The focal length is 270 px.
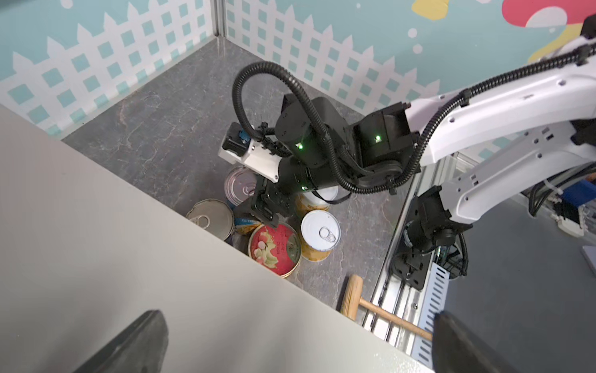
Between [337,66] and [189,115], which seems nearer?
[189,115]

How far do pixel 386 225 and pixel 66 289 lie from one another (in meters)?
0.558

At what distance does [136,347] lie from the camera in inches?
3.17

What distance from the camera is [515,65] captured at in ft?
1.815

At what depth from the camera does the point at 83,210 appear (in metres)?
0.158

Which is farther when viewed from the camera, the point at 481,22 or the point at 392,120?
the point at 481,22

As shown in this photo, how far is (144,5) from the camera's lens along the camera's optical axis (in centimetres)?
61.6

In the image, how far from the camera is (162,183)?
0.557m

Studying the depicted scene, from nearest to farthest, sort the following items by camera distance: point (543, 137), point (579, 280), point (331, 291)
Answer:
point (543, 137) < point (331, 291) < point (579, 280)

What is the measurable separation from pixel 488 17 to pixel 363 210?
0.439 meters

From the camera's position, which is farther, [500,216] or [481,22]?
[500,216]

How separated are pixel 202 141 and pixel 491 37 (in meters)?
0.654

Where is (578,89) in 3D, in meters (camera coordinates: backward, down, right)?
(-0.246, -0.084, 0.259)

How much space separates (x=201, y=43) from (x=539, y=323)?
3.520ft

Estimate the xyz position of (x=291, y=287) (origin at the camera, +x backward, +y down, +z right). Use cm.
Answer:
(-15.7, 5.4, -0.4)

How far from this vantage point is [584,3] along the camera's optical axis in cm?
44.8

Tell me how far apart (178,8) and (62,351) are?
80.5 cm

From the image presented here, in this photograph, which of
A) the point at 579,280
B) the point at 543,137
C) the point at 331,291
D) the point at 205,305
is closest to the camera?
the point at 205,305

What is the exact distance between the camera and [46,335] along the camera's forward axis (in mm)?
128

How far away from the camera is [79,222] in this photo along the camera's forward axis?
15.4 centimetres

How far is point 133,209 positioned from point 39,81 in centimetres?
57.4

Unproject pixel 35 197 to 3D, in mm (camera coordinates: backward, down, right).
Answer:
(-157, 6, -155)

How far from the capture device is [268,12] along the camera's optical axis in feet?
2.469
